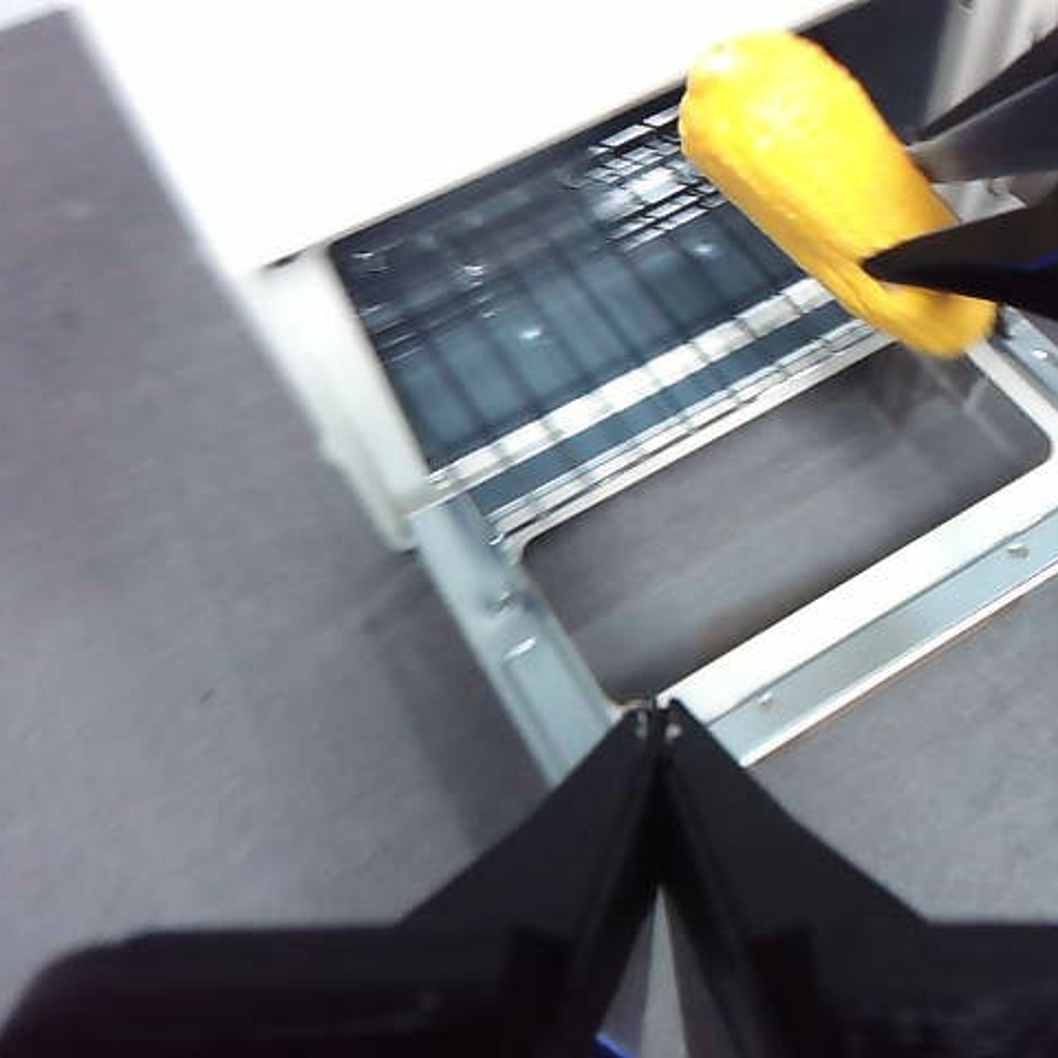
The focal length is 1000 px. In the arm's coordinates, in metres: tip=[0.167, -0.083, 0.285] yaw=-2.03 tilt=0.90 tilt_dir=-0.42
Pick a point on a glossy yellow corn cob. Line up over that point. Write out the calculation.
Glossy yellow corn cob: at (785, 133)
Where the gripper would land: (709, 1013)
Error right in the picture ≈ 0.034 m
Error up in the picture ≈ 0.214 m
Picture right, in the arm's axes = (cos(yaw), sin(yaw)) = (cos(-2.03), sin(-2.03)) = (-0.443, -0.896)
Picture up, in the arm's axes = (-sin(yaw), cos(yaw)) = (0.896, -0.443)
Move = error right * picture right + error up * picture up = 0.034 * (-0.443, -0.896) + 0.214 * (0.896, -0.443) = (0.177, -0.125) m
Target = tip + move = (0.167, -0.083) + (0.177, -0.125) = (0.344, -0.208) m
Length of the move = sqrt(0.177^2 + (-0.125)^2) = 0.217 m
Already lined up (within 0.02 m)? 0.217 >= 0.02, so no
